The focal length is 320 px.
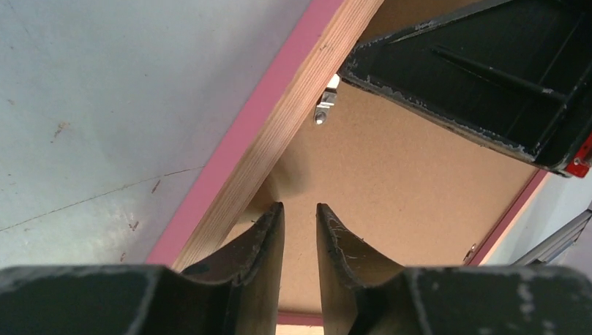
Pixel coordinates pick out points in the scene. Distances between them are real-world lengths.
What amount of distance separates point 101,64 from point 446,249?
0.32 meters

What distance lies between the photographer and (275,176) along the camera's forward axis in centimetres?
15.5

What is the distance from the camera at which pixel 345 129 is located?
0.538 ft

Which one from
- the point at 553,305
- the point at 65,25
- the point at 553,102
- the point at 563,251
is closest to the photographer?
the point at 553,305

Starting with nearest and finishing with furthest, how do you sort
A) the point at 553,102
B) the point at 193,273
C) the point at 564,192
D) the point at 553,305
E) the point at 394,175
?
the point at 553,305 < the point at 193,273 < the point at 553,102 < the point at 394,175 < the point at 564,192

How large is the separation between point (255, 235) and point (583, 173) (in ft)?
0.39

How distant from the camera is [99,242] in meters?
0.12

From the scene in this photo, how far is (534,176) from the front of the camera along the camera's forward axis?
0.35 meters

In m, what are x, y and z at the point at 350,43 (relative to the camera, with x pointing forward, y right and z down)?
(0.125, 0.022, -0.049)

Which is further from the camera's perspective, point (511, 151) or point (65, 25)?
point (511, 151)

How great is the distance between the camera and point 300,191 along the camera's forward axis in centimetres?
16.9

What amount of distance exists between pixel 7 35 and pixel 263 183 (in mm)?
102

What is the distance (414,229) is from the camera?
25.4cm

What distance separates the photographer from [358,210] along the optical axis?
0.20 m

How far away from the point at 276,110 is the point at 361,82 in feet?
0.12

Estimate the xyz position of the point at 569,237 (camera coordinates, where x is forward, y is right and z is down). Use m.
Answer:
(0.627, 0.559, 0.143)

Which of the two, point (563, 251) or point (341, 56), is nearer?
point (341, 56)

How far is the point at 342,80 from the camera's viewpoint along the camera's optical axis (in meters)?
0.14

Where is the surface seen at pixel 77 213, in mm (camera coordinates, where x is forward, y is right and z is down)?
(116, -81, 17)

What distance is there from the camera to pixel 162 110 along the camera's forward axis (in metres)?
0.12

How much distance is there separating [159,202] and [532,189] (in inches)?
15.41

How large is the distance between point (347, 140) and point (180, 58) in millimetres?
92
